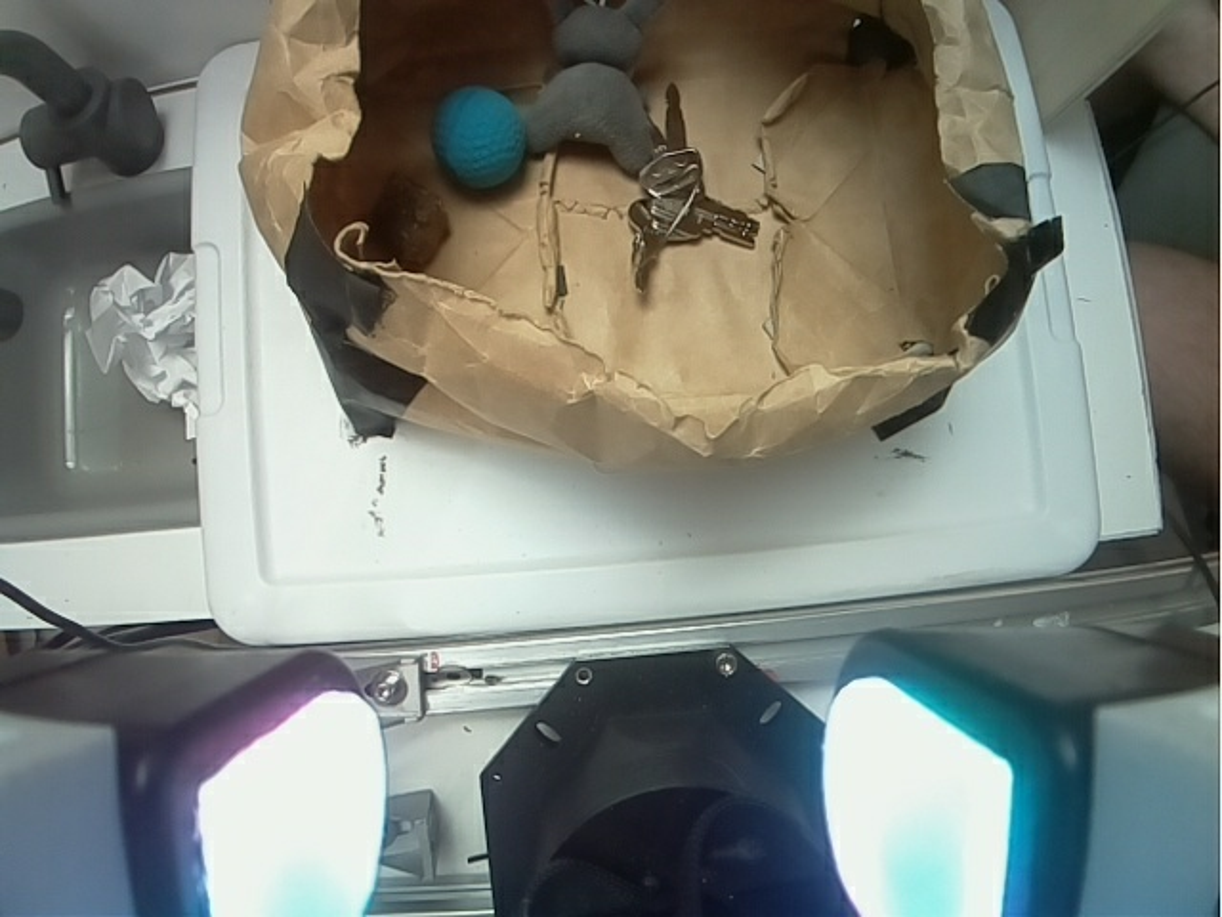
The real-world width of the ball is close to 1.5 inches.
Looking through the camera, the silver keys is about 11.2 inches away.
